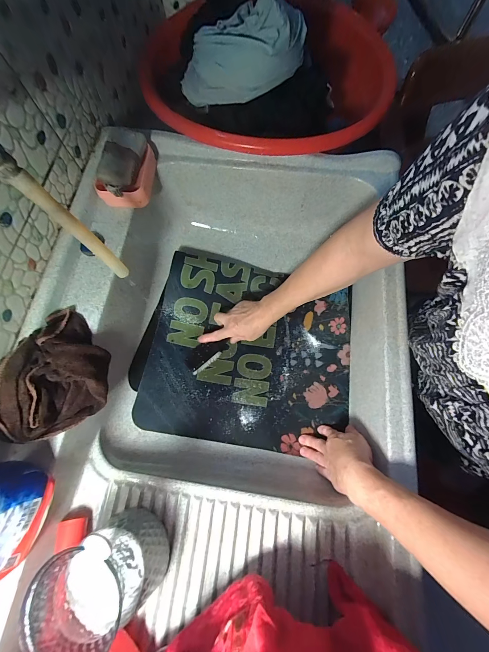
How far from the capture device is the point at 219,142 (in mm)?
481

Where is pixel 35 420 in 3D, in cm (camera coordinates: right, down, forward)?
(-26.4, 11.9, 33.9)

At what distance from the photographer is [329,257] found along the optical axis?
1.288ft

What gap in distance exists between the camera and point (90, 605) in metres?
0.310

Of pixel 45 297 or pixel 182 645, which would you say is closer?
pixel 182 645

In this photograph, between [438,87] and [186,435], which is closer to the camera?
[186,435]

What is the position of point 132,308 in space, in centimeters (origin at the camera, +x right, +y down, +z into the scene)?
(-21.5, -3.4, 51.0)

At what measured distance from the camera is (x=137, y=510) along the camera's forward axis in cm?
38.4

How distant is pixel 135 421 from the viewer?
51.7cm

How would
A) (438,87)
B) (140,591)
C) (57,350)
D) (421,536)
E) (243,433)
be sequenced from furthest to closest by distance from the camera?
(438,87) > (243,433) > (57,350) > (140,591) > (421,536)

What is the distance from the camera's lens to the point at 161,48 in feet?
1.920

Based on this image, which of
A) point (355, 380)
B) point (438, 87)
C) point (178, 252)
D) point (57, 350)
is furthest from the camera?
point (438, 87)

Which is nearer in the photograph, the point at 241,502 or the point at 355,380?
the point at 241,502

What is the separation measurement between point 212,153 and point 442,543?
64.0cm

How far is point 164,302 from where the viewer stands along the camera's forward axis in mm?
581

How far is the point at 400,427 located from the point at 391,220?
270mm

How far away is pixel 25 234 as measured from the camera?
1.230 feet

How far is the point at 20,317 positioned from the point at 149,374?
0.233 m

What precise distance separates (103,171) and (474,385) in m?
0.585

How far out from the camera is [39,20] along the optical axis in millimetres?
352

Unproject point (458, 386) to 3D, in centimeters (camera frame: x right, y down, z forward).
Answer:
(21.1, 6.0, 25.9)

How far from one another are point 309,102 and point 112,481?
0.739 m

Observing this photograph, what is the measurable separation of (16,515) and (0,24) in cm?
56.4
